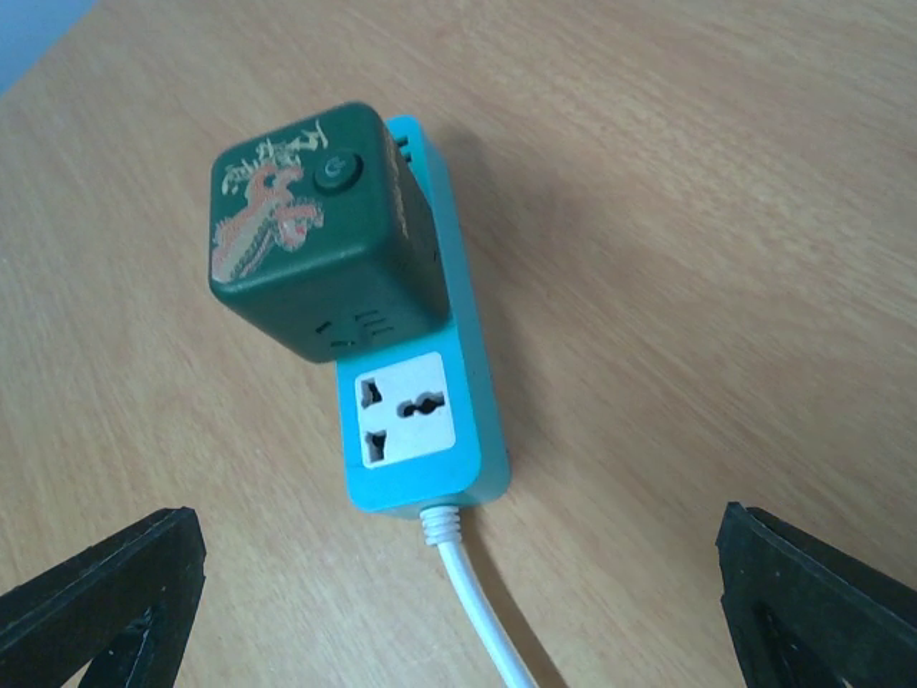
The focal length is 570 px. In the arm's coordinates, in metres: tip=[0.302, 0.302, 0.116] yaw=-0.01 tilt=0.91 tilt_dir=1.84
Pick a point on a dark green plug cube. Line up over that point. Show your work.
Dark green plug cube: at (325, 251)
Going straight down, the gripper lands at: (562, 562)
Error right in the picture ~ -0.042 m
Error up in the picture ~ 0.073 m
Picture right, in the arm's axes = (cos(yaw), sin(yaw)) = (cos(-0.01), sin(-0.01)) = (1.000, -0.010)
Picture up, in the arm's axes = (-sin(yaw), cos(yaw)) = (0.010, 1.000)
Move = error right * picture right + error up * picture up = -0.042 * (1.000, -0.010) + 0.073 * (0.010, 1.000) = (-0.041, 0.073) m
Goal = tip + move = (0.302, 0.302) + (-0.041, 0.073) = (0.261, 0.375) m
Length of the move = sqrt((-0.041)**2 + 0.073**2) = 0.084 m
Lined up to begin with (within 0.02 m)? 0.084 >= 0.02, so no
